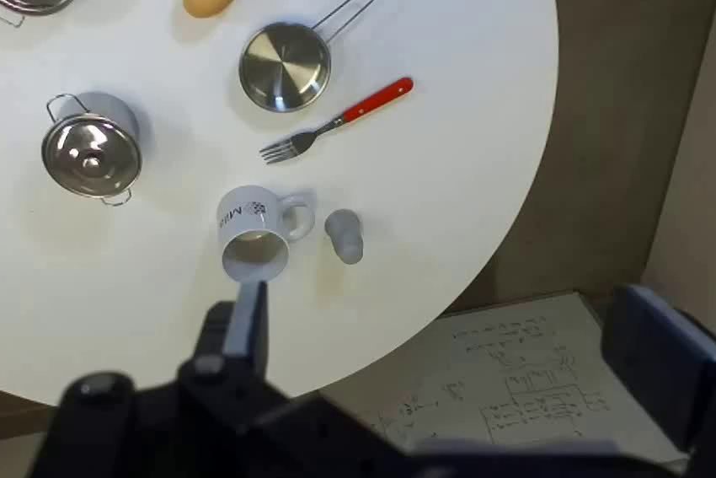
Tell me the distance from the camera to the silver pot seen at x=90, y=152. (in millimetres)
around 609 millimetres
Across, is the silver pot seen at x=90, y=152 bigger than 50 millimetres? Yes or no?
yes
